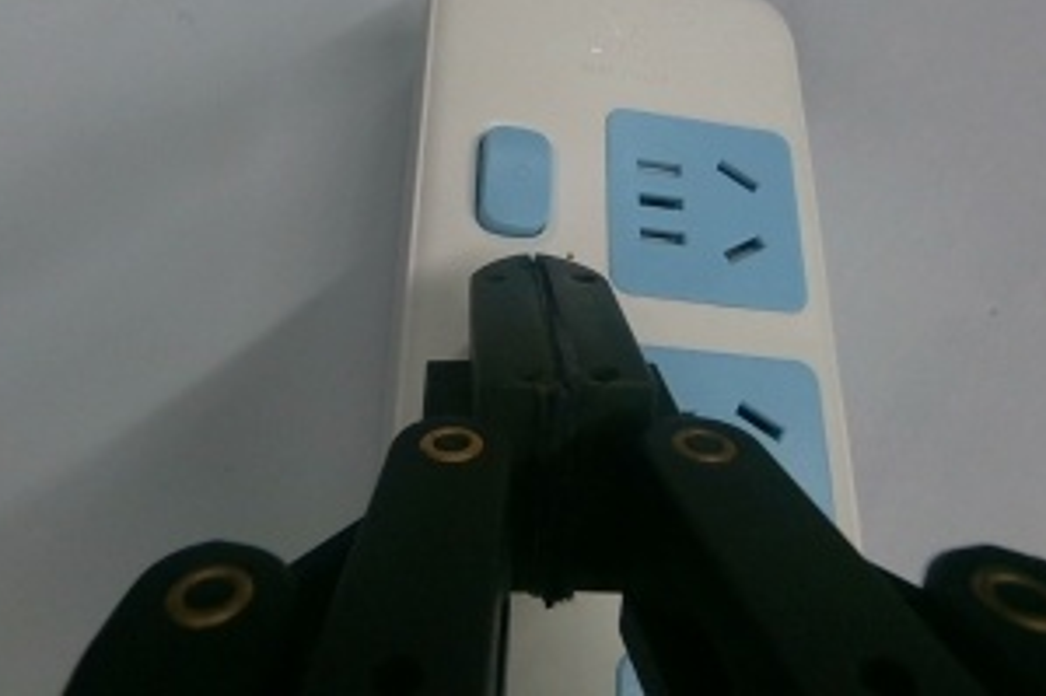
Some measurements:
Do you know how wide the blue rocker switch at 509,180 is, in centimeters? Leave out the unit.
1.2
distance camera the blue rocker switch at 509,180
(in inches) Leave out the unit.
4.8
